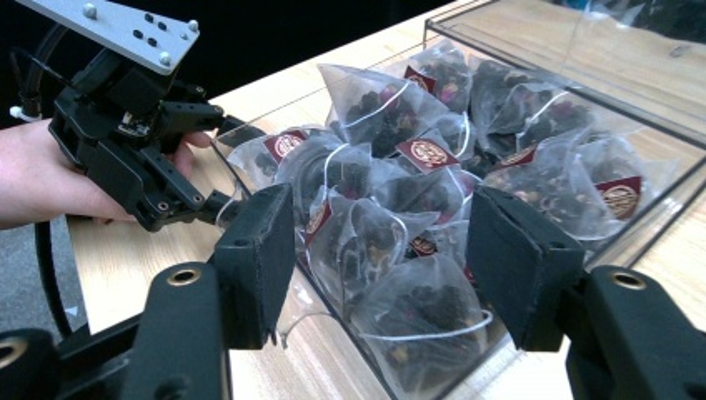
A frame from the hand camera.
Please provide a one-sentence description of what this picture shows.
Black gripper jaws are positioned over a clear container of translucent tea bags with dark red tags on a light wooden surface, while a person's hand is beside another black mechanical device at the left.
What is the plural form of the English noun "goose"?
The plural form of "goose" is "geese".
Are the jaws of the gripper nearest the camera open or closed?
Open
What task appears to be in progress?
Picking up a tea bag
Which has the larger depth value, the spot at pixel (227, 254) or the tea bags seen at (392, 217)?
the tea bags seen at (392, 217)
Is it more than 20 cm from the camera to the spot at pixel (373, 159)? (Y/N)
N
